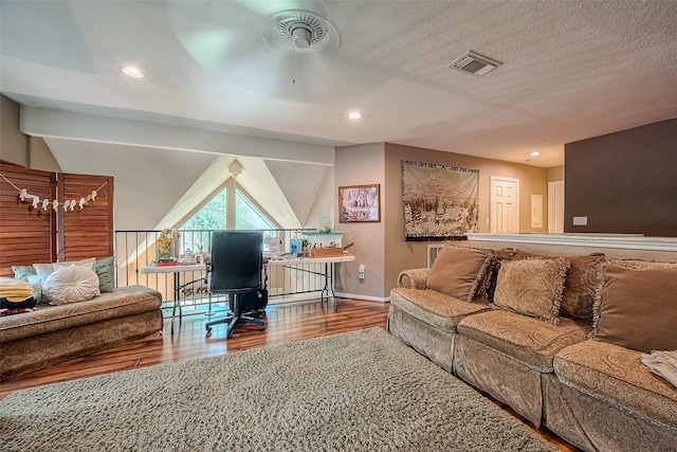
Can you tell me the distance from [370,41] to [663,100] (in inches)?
123

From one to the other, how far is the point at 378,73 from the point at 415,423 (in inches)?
96.2

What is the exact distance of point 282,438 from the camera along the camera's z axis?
1.48 m

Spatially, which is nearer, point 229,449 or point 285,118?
point 229,449

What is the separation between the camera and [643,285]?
1.55 metres

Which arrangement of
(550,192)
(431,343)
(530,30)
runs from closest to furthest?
(530,30), (431,343), (550,192)

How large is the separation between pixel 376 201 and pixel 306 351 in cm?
253

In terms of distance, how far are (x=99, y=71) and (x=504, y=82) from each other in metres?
3.32

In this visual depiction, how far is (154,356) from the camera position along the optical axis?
251 centimetres

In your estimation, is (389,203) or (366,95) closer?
(366,95)

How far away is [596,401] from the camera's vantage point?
1.35m

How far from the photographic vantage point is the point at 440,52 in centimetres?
195

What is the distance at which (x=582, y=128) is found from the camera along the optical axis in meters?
3.57

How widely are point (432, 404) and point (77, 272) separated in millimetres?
3280

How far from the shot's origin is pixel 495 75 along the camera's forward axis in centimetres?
226

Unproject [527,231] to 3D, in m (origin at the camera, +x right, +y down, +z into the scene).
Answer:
(3.92, 0.11, 5.77)

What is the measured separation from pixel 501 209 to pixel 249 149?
4.75 metres

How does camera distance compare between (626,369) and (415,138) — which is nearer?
(626,369)

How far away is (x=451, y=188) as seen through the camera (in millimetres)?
4848

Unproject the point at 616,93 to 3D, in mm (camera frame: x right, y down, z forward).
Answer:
(2581, -1229, 2582)

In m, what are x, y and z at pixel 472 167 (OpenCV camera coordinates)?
(2.46, -1.07, 5.10)

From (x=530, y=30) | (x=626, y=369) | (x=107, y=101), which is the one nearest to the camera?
(x=626, y=369)

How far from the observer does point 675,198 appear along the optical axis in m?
3.21
